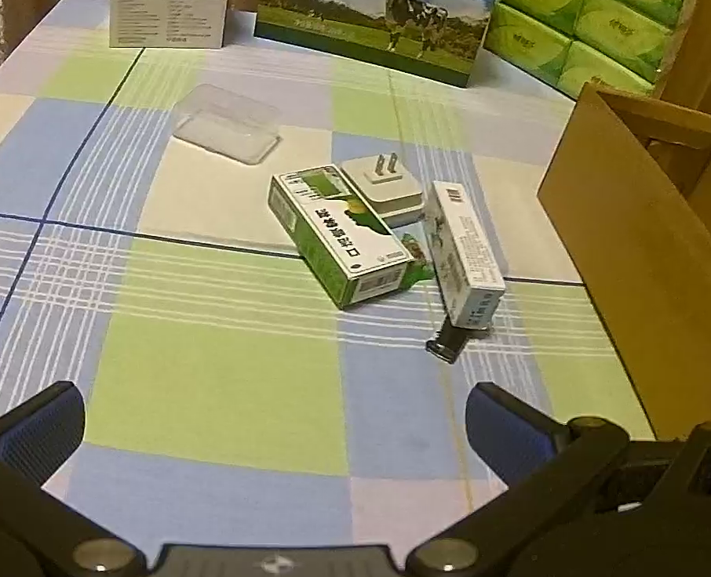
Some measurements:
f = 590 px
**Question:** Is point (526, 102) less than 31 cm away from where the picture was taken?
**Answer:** No.

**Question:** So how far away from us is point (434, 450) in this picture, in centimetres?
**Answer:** That's 33.0 cm.

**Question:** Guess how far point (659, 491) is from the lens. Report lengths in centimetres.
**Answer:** 7.3 cm, roughly.

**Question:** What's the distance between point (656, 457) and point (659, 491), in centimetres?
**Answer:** Looks like 1.9 cm.

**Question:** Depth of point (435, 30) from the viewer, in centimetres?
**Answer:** About 62.1 cm.

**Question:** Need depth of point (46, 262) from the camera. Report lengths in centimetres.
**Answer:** That's 35.3 cm.

